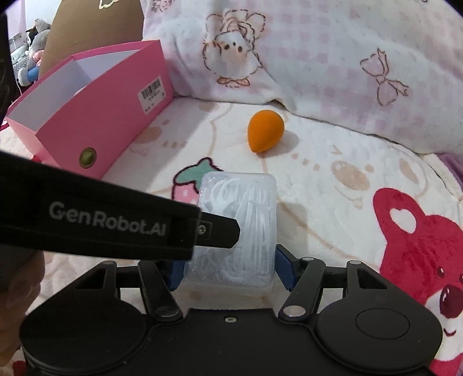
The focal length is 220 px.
**How must the pink checked pillow located at (318,64) translate in the camera frame (left/right, up/down, forward/back) to arrive where the open pink box located at (95,113) is? Answer in centimetres.**
22.7 centimeters left / 6.5 centimeters down / 2.0 centimeters back.

**Assess: is the orange teardrop sponge located at (265,134) too wide for a finger spread of 2 centimeters?**
Yes.

**Across the image, toward the orange teardrop sponge located at (265,134), which way does the open pink box located at (95,113) need to go? Left or right?**
Right.

**With the orange teardrop sponge located at (265,134) as the reference, is the pink checked pillow located at (318,64) down or up on screen?**
Up.

